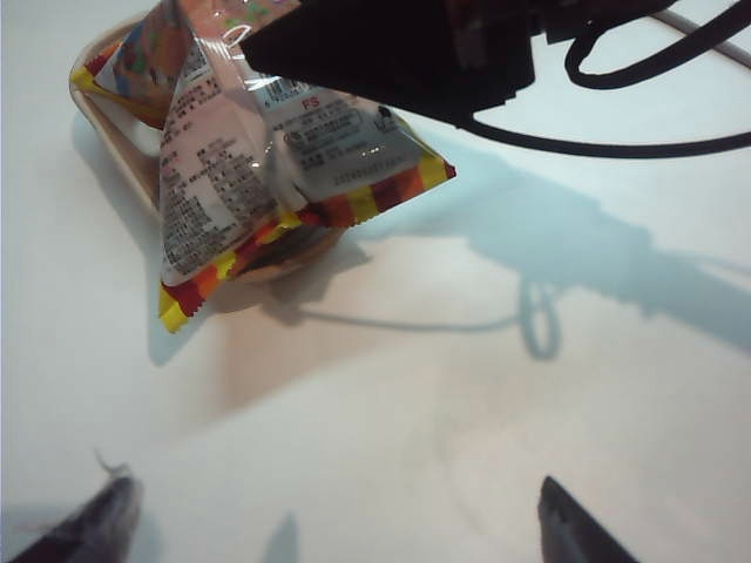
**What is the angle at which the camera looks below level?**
About 66 degrees

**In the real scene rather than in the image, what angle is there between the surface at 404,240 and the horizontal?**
About 0 degrees

